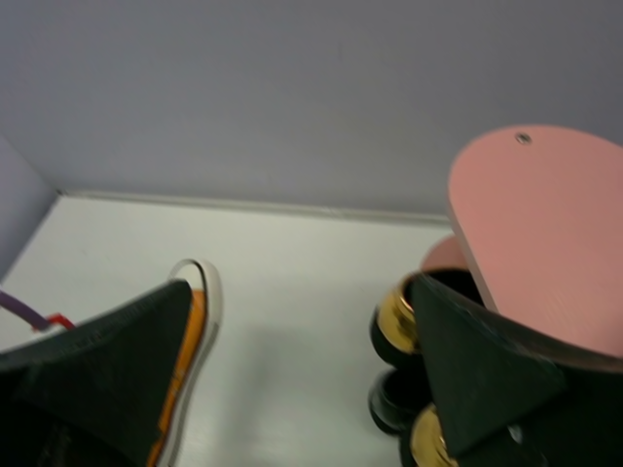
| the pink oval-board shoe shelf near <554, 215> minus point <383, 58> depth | -0.205 metres |
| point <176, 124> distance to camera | 0.644 metres |
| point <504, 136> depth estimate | 0.343 metres |
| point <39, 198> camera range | 0.827 metres |
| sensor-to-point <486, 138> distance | 0.344 metres |
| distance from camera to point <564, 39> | 0.442 metres |
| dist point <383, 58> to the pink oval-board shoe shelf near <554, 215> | 0.311 metres |
